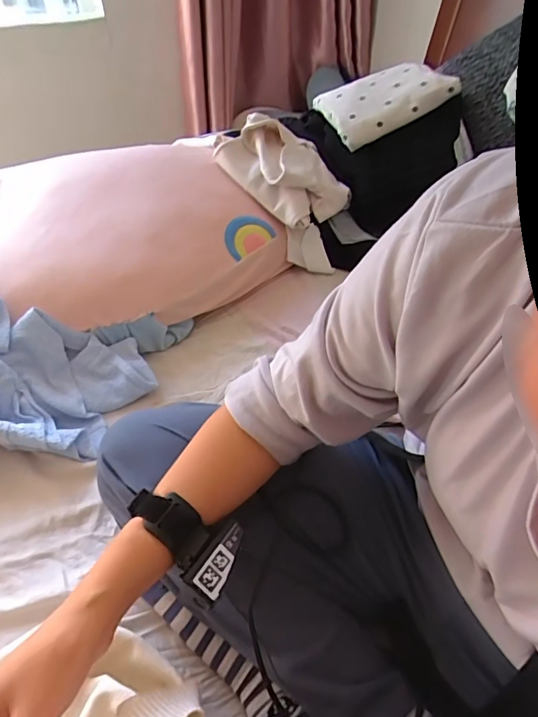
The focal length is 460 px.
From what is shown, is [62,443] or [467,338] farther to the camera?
[62,443]

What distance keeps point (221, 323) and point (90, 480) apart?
0.327m

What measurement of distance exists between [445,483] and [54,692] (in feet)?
0.948

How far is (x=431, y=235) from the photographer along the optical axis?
0.254m

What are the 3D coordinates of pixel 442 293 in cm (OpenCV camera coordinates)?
(9.6, -3.6, 25.8)

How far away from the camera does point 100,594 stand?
32.4 cm

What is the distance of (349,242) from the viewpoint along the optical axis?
90.2 cm

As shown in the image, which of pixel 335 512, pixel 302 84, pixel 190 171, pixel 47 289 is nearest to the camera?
pixel 335 512

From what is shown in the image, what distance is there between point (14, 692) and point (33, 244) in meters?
0.601

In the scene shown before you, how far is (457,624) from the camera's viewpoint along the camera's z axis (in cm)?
39.8

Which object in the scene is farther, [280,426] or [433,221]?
[280,426]

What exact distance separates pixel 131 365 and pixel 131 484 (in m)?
0.269

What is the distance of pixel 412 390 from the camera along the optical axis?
1.015 feet

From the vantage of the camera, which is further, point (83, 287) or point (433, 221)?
point (83, 287)

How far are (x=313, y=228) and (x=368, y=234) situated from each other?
11.1cm

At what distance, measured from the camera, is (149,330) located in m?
0.720

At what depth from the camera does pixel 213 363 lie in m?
0.733

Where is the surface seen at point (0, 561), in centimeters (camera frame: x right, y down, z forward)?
(-29.9, 22.7, 51.8)

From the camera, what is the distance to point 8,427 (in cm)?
56.3

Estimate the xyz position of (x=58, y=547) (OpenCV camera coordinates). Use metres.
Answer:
(-0.242, 0.217, 0.533)

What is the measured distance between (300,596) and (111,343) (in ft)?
1.469

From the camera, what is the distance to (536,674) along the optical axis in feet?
1.090

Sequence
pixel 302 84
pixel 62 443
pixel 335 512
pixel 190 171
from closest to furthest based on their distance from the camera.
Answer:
1. pixel 335 512
2. pixel 62 443
3. pixel 190 171
4. pixel 302 84
